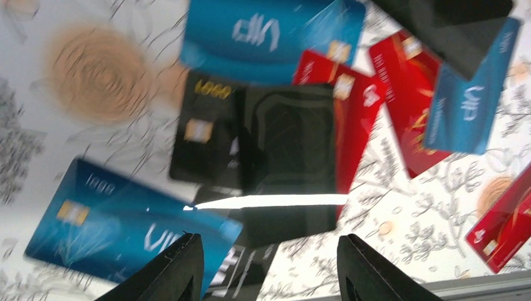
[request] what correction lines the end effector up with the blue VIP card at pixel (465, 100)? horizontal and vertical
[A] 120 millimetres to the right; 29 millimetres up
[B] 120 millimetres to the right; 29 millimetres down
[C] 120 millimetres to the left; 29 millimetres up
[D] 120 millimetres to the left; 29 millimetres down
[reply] [A] 120 millimetres to the right; 29 millimetres up
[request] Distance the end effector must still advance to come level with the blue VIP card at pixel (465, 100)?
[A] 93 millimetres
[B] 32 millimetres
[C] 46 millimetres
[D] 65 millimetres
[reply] [A] 93 millimetres
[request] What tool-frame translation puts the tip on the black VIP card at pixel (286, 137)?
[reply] 8 millimetres to the right; 18 millimetres up; 59 millimetres forward
